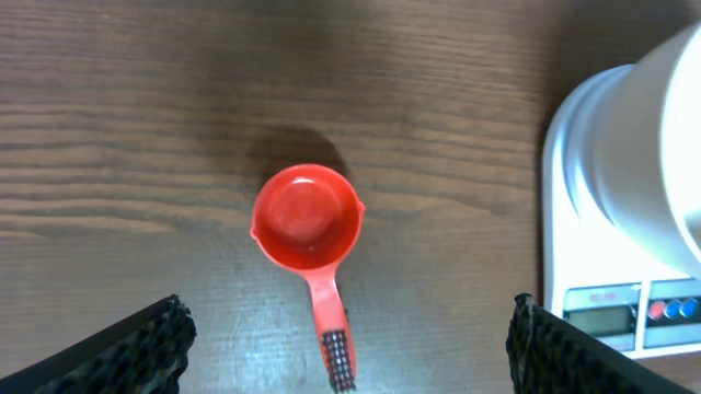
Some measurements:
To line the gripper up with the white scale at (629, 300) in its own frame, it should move 20.6 cm to the right and 11.2 cm down.
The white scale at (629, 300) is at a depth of 26.2 cm.
